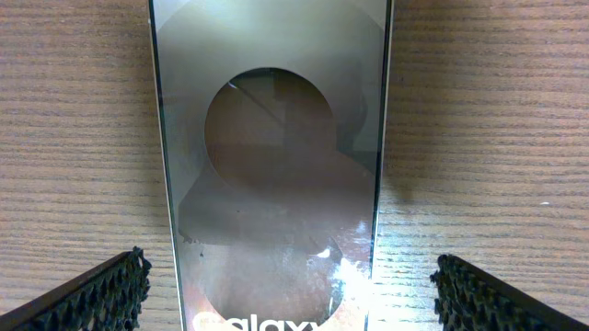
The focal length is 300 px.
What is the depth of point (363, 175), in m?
0.113
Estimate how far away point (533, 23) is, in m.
0.102
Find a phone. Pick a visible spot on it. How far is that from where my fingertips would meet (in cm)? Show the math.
Where the fingertips would meet: pixel (293, 271), depth ~ 9.5 cm
Phone: pixel (271, 65), depth ~ 10.4 cm
Ahead = object depth - fingertip depth = 10.4 - 9.5 = 0.9 cm
Right of the fingertips ~ -0.8 cm
Down from the fingertips ~ -6.9 cm
Distance = sqrt(ahead**2 + right**2 + down**2) = sqrt(0.9**2 + (-0.8)**2 + (-6.9)**2) = 7.0 cm
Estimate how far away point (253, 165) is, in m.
0.112
